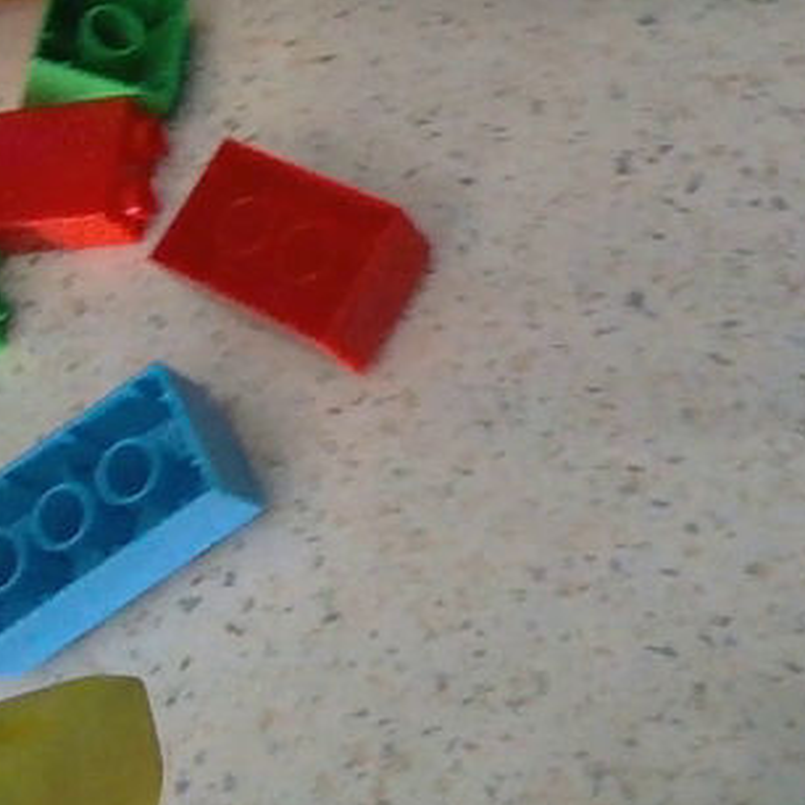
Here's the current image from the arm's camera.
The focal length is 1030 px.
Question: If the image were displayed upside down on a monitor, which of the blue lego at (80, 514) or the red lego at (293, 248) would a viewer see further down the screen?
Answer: The red lego.

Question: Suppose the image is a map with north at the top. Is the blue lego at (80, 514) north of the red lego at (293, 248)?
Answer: No.

